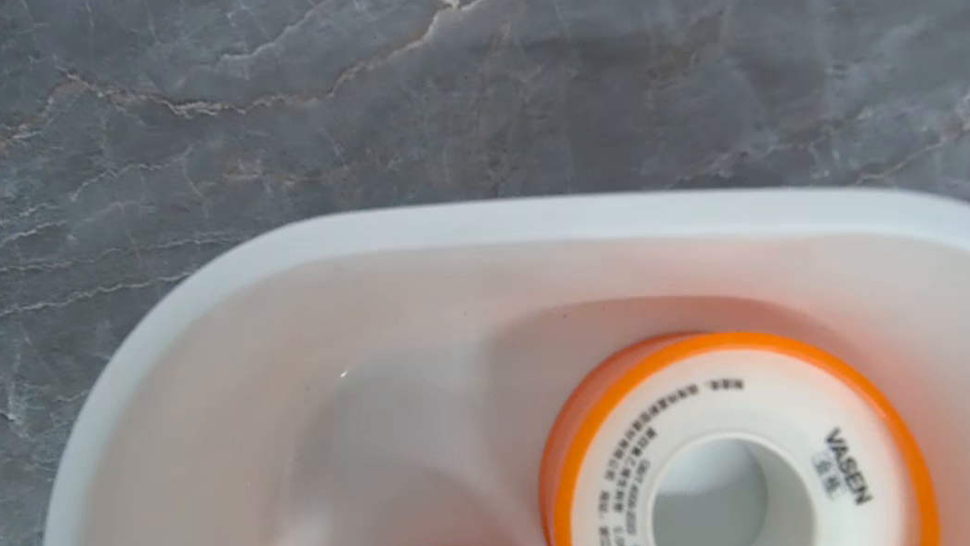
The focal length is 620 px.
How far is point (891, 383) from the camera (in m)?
0.118
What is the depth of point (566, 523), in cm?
12.1
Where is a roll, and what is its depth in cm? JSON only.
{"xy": [734, 475], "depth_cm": 13.5}
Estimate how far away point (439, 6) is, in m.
0.157
